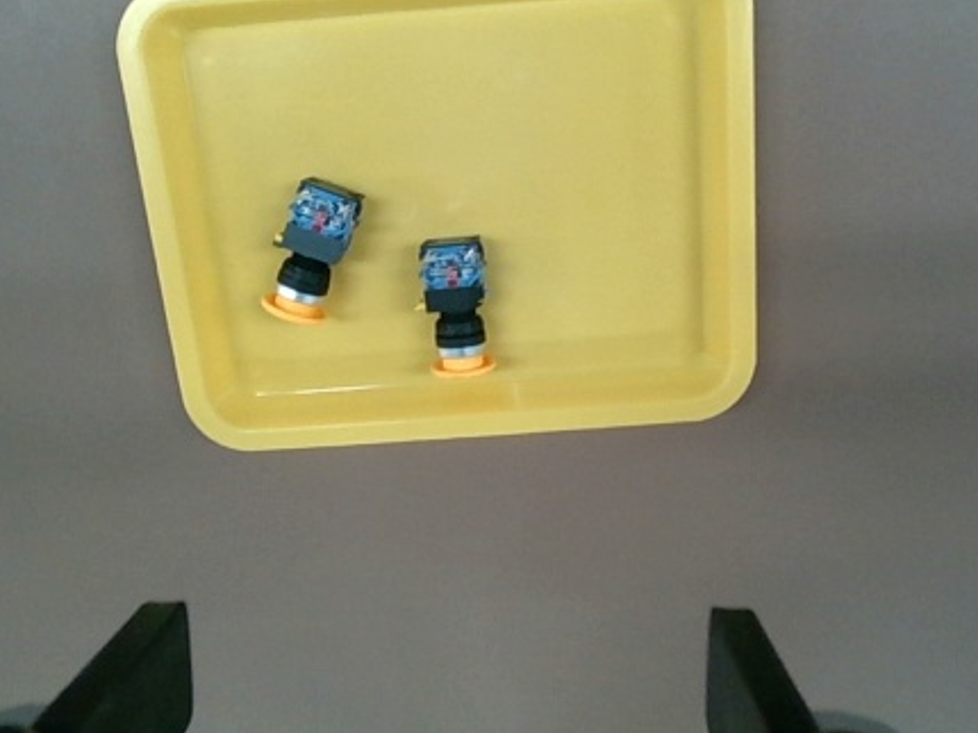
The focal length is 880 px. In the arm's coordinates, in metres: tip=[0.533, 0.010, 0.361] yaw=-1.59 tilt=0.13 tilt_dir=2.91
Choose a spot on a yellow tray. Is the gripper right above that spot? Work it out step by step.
Yellow tray: at (549, 103)
Spot straight below the gripper: (508, 259)
Error right in the picture: about 0.023 m
Error up in the picture: about 0.089 m
Picture right, in the arm's axes = (cos(yaw), sin(yaw)) = (cos(-1.59), sin(-1.59)) = (-0.019, -1.000)
Picture up, in the arm's axes = (-sin(yaw), cos(yaw)) = (1.000, -0.019)
Move = error right * picture right + error up * picture up = 0.023 * (-0.019, -1.000) + 0.089 * (1.000, -0.019) = (0.089, -0.025) m
New position = tip + move = (0.533, 0.010) + (0.089, -0.025) = (0.622, -0.015) m
Distance to move = sqrt(0.089^2 + (-0.025)^2) = 0.092 m
Lined up (within 0.02 m)? 0.092 >= 0.02, so no
